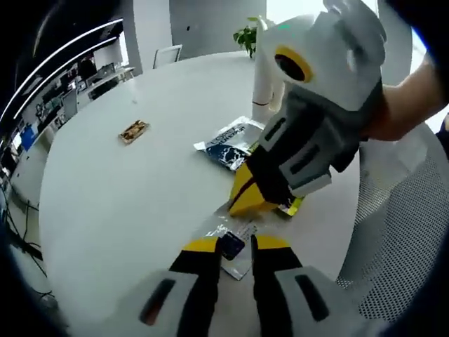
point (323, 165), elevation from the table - 8 centimetres
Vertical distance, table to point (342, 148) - 9 centimetres
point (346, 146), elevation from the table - 10 centimetres
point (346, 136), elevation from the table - 10 centimetres
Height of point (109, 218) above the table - 0 centimetres
